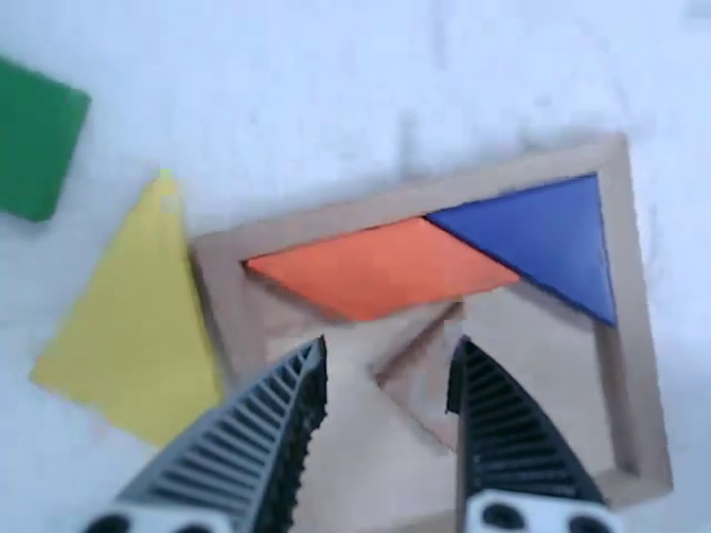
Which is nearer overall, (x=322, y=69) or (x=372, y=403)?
(x=322, y=69)

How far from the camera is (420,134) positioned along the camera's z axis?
0.132 m

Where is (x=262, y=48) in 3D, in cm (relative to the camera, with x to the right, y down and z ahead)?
(-2.0, -5.2, 12.5)

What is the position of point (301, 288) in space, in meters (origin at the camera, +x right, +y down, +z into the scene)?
(-0.011, 0.007, 0.135)

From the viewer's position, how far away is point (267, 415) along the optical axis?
0.101m

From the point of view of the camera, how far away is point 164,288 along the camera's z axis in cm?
13.2

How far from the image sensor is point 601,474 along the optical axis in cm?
15.9

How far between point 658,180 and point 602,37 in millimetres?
41

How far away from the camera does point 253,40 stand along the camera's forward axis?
0.125m

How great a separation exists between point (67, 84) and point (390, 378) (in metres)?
0.116

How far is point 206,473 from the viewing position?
0.285 feet

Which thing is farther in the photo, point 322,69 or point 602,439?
point 602,439

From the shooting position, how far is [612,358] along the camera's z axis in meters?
0.147

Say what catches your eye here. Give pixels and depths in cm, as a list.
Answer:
- blue triangle [547,238]: 13.4 cm
- square wooden tray [223,305]: 13.6 cm
- green square [33,138]: 12.4 cm
- yellow triangle [139,322]: 13.4 cm

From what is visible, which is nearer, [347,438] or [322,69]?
[322,69]

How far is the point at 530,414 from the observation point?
99 millimetres

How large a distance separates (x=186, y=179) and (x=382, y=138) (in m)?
0.053
